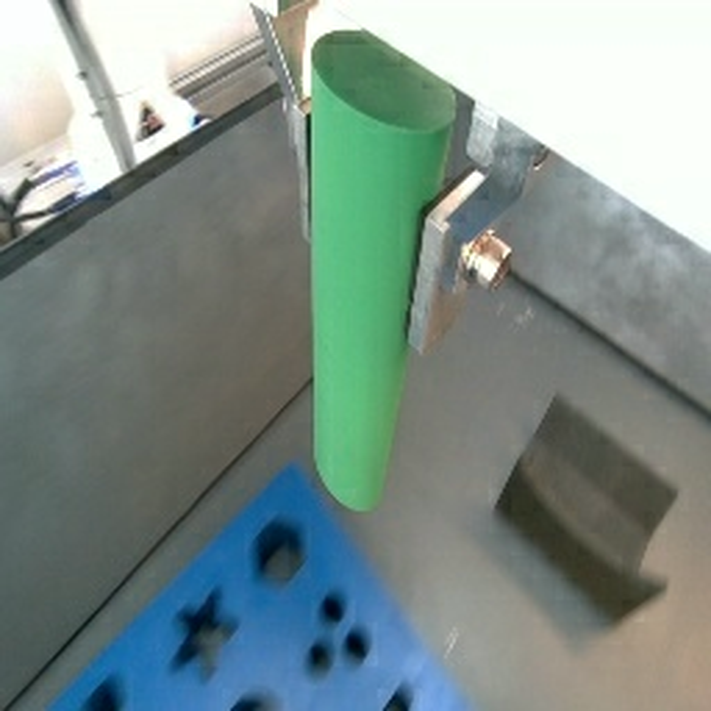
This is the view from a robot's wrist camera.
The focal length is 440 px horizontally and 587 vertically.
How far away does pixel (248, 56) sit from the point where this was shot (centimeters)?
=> ~91.9 cm
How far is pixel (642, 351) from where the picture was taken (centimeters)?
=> ~48.8 cm
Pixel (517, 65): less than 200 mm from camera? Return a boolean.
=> true
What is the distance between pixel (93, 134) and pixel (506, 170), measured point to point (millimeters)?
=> ~566 mm
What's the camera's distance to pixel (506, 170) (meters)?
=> ~0.098 m
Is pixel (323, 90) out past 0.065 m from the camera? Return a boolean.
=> true
